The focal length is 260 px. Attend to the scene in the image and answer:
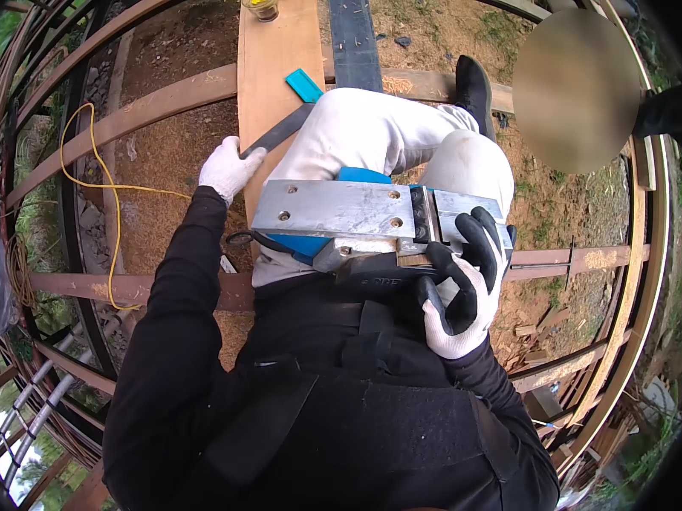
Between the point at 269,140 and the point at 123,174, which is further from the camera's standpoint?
the point at 123,174

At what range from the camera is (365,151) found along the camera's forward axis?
1.101ft

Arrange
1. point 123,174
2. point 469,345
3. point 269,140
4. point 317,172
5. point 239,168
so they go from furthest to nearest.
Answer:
point 123,174 > point 269,140 > point 239,168 > point 317,172 > point 469,345

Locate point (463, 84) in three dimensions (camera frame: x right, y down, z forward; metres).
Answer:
(0.311, -0.416, 0.494)

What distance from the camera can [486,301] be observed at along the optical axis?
0.714ft

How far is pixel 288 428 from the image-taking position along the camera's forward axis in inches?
5.56

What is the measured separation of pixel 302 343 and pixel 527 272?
0.736m

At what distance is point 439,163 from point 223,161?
365 mm

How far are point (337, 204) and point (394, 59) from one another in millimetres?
1570

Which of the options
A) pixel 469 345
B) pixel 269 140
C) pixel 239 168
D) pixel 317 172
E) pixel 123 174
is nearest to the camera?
pixel 469 345

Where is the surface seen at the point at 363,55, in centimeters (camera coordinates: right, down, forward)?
(5.9, -43.7, 44.9)

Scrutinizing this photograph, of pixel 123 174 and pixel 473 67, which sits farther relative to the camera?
pixel 123 174

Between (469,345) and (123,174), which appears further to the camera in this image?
(123,174)

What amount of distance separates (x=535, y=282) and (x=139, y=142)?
316.1cm

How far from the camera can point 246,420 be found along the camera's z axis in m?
0.148

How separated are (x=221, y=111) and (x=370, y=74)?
133.3 cm

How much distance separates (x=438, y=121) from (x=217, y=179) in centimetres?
42.4

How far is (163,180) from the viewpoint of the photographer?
144.8 cm

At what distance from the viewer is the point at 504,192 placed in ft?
1.080

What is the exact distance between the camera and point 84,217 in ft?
4.842

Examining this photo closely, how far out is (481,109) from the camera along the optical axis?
50.8cm

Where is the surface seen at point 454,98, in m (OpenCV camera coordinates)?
(0.309, -0.412, 0.557)

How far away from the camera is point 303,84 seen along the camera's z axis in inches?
17.50
